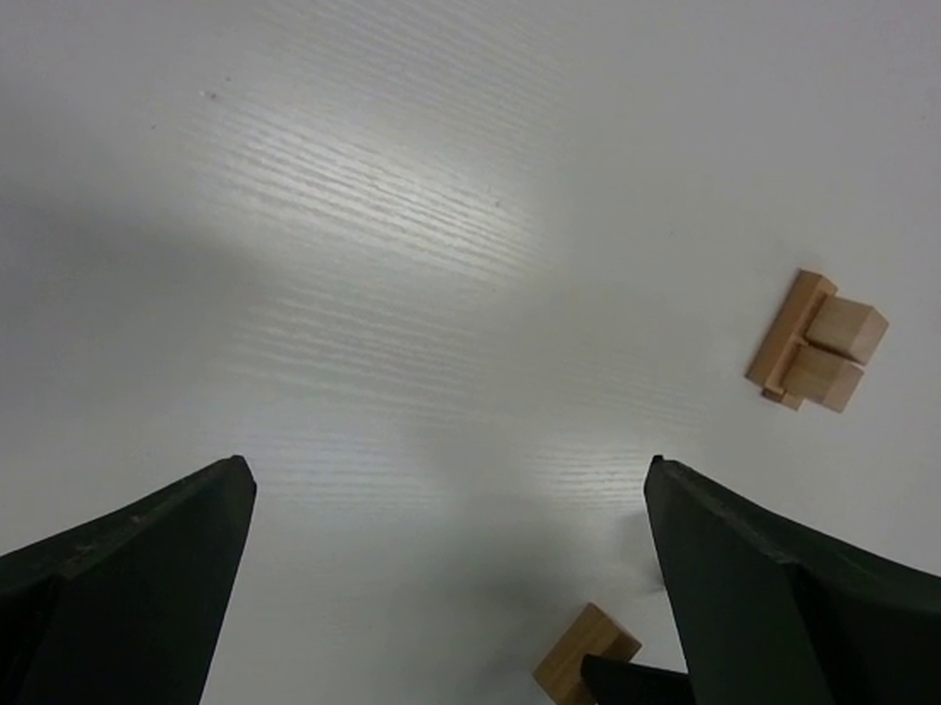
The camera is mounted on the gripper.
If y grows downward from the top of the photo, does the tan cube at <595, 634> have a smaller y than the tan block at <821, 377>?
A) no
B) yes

A

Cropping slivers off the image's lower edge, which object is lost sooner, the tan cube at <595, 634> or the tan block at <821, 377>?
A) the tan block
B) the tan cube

B

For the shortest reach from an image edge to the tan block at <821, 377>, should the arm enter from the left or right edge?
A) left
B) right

B

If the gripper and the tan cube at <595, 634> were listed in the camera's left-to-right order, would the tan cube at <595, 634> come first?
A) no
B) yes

A

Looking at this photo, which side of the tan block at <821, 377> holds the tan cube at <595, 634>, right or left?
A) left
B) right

A

